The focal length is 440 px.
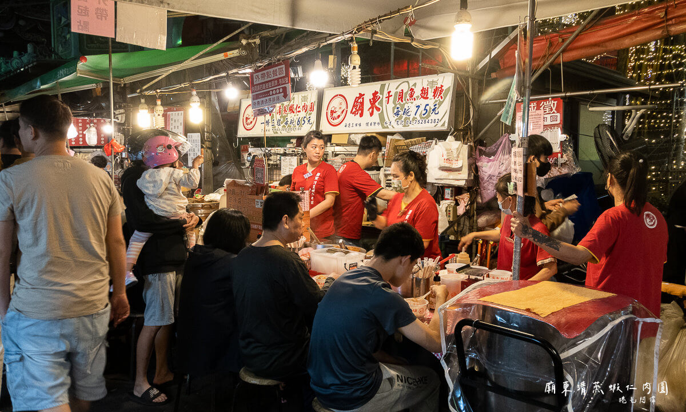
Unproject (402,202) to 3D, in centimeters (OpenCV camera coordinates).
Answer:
(64, -4, 466)

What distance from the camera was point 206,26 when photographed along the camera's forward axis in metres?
11.1

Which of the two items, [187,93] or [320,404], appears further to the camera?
[187,93]

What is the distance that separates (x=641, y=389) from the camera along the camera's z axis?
2.21m

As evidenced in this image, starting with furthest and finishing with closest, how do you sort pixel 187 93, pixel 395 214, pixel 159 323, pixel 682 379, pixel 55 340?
1. pixel 187 93
2. pixel 395 214
3. pixel 159 323
4. pixel 682 379
5. pixel 55 340

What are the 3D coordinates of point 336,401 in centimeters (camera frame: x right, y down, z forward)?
(-4, 110, 246)

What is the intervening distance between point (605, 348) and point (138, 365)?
3.72 metres

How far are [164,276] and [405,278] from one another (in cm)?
243

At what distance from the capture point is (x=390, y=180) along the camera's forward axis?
730cm

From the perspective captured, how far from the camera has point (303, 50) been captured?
5930 millimetres

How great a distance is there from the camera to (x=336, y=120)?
7.95 metres

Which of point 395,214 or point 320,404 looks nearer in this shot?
point 320,404

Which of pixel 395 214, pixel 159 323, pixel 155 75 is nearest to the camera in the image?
pixel 159 323

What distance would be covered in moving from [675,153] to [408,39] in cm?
459

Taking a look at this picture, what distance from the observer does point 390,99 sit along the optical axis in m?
7.11

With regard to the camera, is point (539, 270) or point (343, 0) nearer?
point (539, 270)

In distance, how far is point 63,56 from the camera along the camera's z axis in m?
12.4

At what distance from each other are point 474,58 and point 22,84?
42.8 ft

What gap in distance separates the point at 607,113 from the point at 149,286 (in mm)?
7715

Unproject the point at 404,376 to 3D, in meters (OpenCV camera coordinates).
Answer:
(0.37, 1.04, 2.66)

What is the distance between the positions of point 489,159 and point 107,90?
12.0 m

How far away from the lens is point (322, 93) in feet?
27.2

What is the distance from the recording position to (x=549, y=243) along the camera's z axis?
8.66ft
